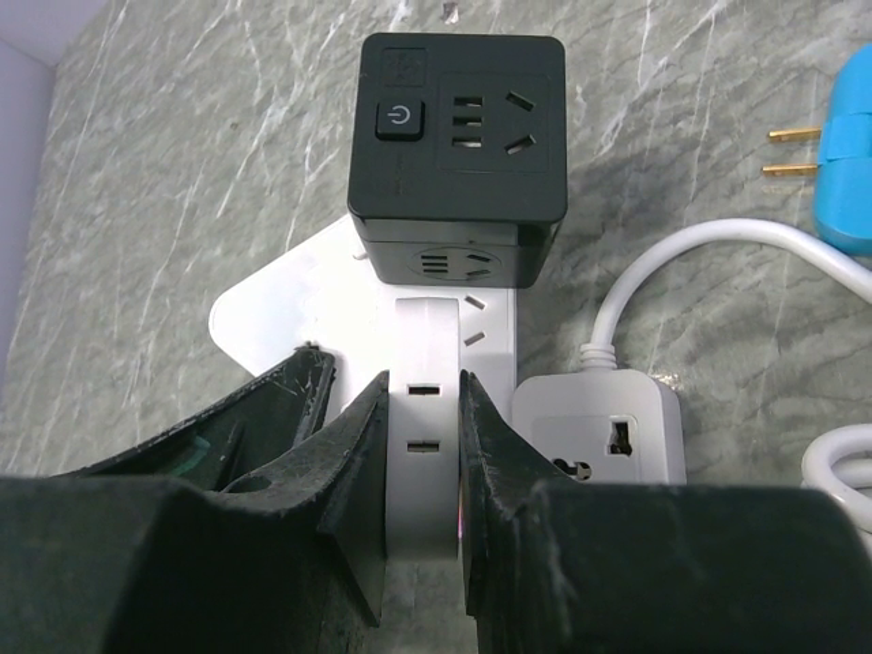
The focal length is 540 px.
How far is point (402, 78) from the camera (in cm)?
14.9
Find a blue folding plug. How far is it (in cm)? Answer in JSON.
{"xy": [842, 187], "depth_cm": 15.7}
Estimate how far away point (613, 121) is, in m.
0.22
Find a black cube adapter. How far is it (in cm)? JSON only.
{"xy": [458, 176], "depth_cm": 14.1}
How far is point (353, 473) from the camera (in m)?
0.09
